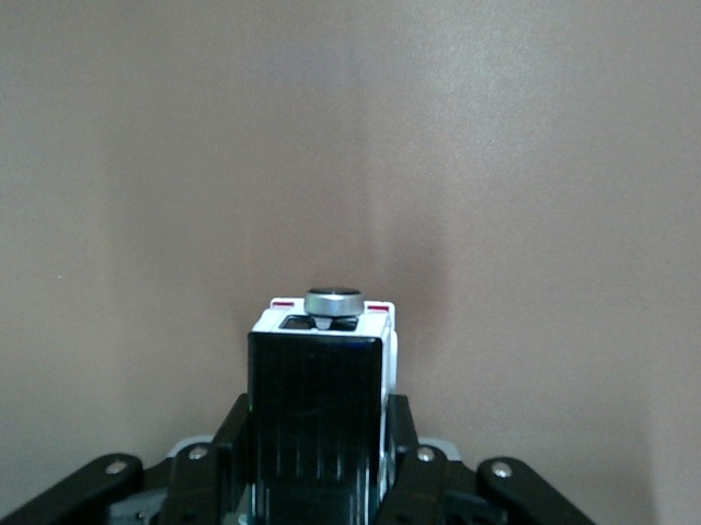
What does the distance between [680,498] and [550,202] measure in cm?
11.6

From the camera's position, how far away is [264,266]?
0.16 m

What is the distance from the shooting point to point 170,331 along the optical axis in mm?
162

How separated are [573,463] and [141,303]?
172 millimetres

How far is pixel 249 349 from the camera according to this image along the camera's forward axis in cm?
12.5

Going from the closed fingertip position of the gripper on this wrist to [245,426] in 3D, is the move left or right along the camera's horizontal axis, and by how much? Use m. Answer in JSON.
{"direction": "left", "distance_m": 0.023}

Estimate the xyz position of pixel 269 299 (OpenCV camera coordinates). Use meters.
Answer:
(-0.031, 0.013, 0.159)

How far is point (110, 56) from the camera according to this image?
158mm

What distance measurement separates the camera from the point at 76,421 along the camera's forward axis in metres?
0.17

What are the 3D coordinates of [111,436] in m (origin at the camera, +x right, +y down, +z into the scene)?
(-0.096, 0.069, 0.167)

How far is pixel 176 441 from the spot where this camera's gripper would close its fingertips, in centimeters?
5.9

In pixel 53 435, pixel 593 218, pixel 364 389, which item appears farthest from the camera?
pixel 53 435

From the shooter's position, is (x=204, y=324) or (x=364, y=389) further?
(x=204, y=324)

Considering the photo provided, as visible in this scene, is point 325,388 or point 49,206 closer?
point 325,388

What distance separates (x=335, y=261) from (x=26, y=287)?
12.3 centimetres

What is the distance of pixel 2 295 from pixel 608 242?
0.755 ft

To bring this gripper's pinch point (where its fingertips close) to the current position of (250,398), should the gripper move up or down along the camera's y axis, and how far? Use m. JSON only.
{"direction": "up", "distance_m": 0.020}

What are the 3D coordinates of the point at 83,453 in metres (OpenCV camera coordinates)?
(-0.108, 0.076, 0.168)

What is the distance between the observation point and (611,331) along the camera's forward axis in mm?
149

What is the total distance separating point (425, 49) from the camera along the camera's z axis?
0.15 meters

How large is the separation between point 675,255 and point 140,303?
0.20 meters

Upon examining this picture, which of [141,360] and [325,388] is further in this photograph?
[141,360]

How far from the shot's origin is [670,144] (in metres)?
0.14

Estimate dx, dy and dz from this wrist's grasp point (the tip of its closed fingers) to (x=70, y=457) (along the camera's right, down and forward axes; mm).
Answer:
(-103, 18, 5)

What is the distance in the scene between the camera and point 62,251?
6.45 inches

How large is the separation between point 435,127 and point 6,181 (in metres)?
0.17

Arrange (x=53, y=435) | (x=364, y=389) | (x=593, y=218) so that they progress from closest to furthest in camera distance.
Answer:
(x=364, y=389) → (x=593, y=218) → (x=53, y=435)
